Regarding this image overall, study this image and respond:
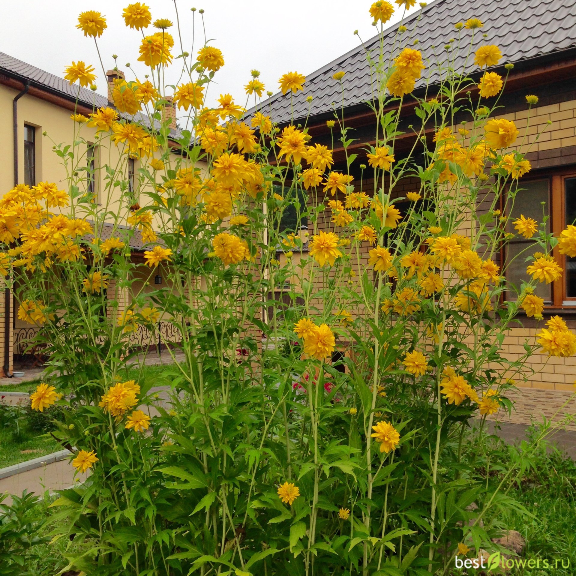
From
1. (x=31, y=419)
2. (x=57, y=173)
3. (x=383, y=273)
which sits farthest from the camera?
(x=57, y=173)

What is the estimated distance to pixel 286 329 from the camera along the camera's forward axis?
1.82 metres

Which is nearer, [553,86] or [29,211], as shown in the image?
[29,211]

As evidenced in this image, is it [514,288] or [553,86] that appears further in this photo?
[553,86]

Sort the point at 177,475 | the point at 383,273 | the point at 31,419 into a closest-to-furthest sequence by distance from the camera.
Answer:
the point at 177,475 → the point at 383,273 → the point at 31,419

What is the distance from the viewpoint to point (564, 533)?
2.52m

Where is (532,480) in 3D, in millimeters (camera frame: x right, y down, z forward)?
(1546, 1216, 3223)

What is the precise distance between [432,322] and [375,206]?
0.49 m

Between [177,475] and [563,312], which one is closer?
[177,475]

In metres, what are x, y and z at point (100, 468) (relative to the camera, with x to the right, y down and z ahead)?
(-0.68, 0.66, 1.86)

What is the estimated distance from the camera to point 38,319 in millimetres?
2025

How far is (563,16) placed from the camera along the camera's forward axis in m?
5.93

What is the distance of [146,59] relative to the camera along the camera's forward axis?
1.80m

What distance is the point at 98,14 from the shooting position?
1.94 meters

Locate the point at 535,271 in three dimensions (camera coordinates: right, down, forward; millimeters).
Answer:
(877, -57, 1804)

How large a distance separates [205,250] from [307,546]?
45.6 inches

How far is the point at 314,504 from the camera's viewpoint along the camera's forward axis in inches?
58.0

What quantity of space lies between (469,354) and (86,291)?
149 cm

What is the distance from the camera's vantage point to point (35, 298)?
203 cm

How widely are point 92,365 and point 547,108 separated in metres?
5.61

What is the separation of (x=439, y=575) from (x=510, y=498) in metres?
0.45

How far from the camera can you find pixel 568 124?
552 cm

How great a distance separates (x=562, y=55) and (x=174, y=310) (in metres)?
5.26
